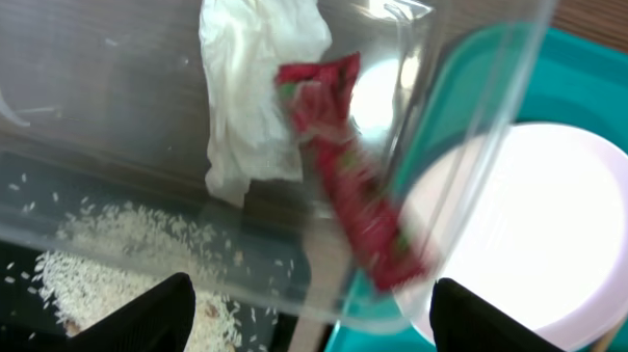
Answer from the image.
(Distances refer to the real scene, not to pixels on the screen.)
range the spot at x=462, y=74 to the spot at x=12, y=83	30.9 centimetres
the spot at x=513, y=232 camera depth	25.2 centimetres
the spot at x=603, y=144 distance from viewpoint	21.9 centimetres
the spot at x=491, y=79 distance to camera	22.6 centimetres
